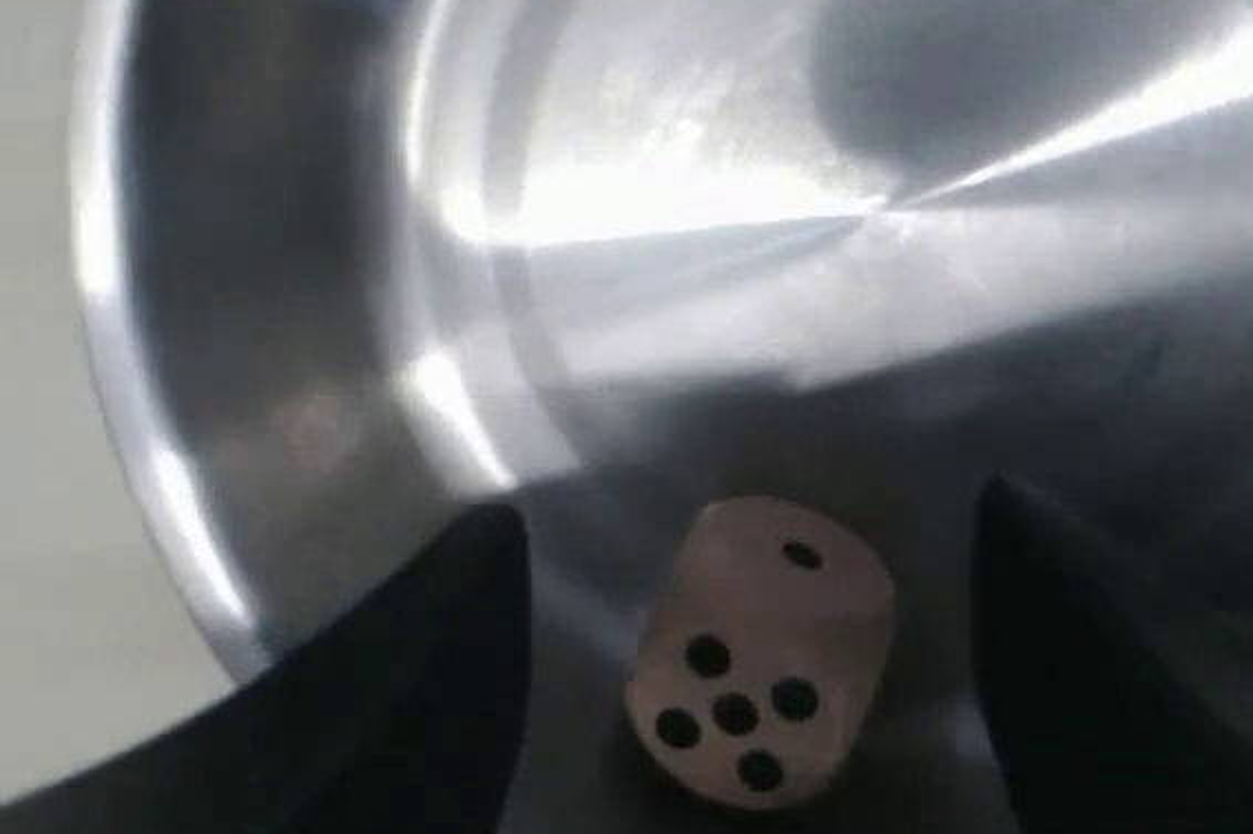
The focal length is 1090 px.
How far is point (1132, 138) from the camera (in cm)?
14.1
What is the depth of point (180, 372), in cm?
13.4
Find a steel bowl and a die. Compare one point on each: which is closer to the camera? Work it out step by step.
Steel bowl: at (607, 180), depth ≈ 15.9 cm
Die: at (764, 649), depth ≈ 13.0 cm
Depths: 13.0 < 15.9
Closer to the camera: die
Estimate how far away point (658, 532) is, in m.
0.164
